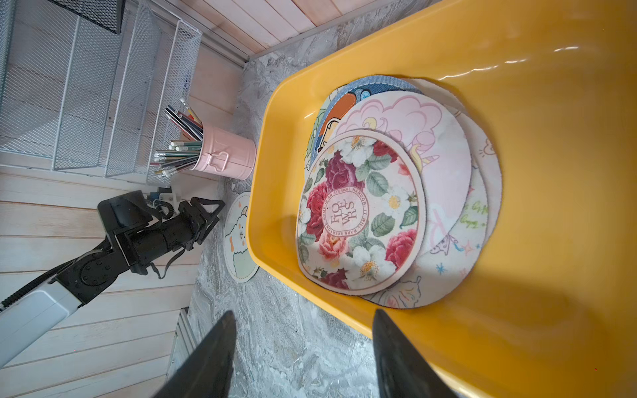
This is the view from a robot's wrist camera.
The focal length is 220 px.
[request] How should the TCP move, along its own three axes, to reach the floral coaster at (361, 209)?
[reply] right: 6.0 cm, down: 3.6 cm and forward: 15.7 cm
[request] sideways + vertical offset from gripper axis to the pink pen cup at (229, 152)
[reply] left: 16.2 cm and down: 3.9 cm
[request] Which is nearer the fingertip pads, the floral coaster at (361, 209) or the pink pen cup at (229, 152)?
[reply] floral coaster
